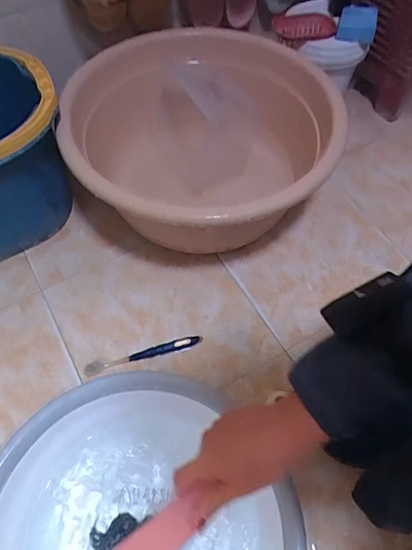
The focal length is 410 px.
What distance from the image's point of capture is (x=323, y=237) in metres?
0.77

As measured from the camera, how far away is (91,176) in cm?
56.6

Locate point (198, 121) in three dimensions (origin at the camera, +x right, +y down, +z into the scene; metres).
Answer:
(-0.014, -0.277, 0.742)

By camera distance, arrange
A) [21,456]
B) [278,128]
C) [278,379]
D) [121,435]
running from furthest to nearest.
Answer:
[278,128] > [278,379] > [121,435] > [21,456]

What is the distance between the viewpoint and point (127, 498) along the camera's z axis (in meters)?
0.53

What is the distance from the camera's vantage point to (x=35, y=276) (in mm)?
708

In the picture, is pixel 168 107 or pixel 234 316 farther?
pixel 168 107

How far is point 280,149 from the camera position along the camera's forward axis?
0.78m

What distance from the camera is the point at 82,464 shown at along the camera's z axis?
0.52 m

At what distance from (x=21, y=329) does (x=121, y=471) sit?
0.925 feet

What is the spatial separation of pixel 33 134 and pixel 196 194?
0.986ft

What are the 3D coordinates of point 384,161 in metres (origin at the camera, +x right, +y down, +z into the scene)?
(0.407, -0.259, 0.940)

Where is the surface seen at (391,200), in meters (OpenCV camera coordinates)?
(0.396, -0.158, 0.878)

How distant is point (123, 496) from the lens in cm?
52.9

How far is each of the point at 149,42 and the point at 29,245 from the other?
0.42 m

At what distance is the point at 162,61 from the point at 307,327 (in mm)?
534

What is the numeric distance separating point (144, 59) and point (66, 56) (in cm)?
13.5

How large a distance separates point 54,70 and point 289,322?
0.60 meters

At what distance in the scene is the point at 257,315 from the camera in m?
0.69

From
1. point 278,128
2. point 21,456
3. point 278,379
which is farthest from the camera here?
point 278,128

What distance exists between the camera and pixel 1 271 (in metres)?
0.71

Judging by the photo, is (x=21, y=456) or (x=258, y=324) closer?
(x=21, y=456)
